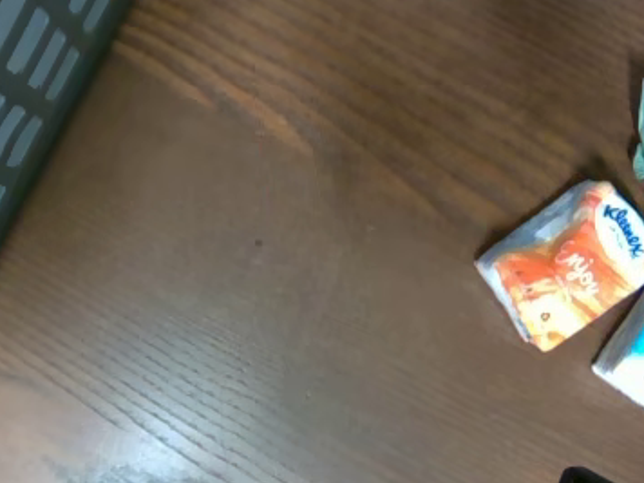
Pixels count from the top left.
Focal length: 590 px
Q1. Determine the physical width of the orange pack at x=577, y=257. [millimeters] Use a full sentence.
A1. To grasp the orange pack at x=577, y=257, the gripper must open about 75 mm.

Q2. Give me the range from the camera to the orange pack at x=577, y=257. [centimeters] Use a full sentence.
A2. In this image, the depth of the orange pack at x=577, y=257 is roughly 27.4 cm.

